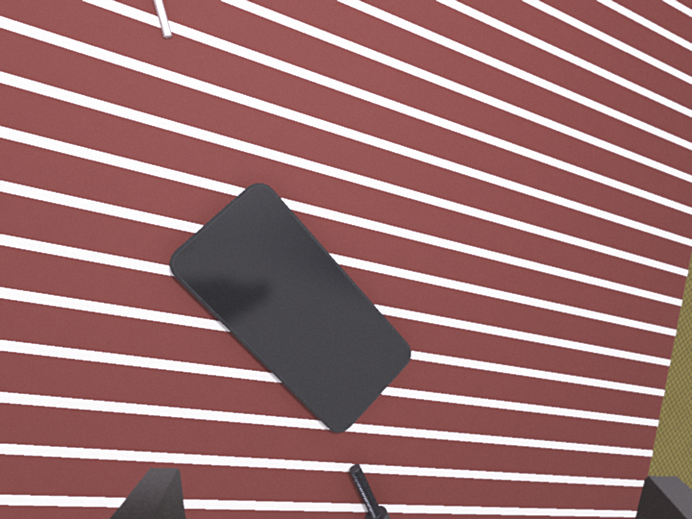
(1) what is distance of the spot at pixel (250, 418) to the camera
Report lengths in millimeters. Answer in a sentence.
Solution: The spot at pixel (250, 418) is at a depth of 295 millimeters.
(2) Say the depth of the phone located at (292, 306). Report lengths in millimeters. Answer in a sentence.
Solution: The camera is separated from the phone located at (292, 306) by 292 millimeters.
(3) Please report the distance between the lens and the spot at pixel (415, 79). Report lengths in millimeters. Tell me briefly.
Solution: The spot at pixel (415, 79) sits 322 millimeters from the camera.
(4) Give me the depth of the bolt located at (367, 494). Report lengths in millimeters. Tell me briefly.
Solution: The bolt located at (367, 494) sits 313 millimeters from the camera.
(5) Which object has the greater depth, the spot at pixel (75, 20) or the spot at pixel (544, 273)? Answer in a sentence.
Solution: Of the two, the spot at pixel (75, 20) and the spot at pixel (544, 273), the farther is the spot at pixel (544, 273).
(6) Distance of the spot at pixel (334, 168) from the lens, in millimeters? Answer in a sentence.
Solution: The z-distance from the camera to the spot at pixel (334, 168) is 305 millimeters.
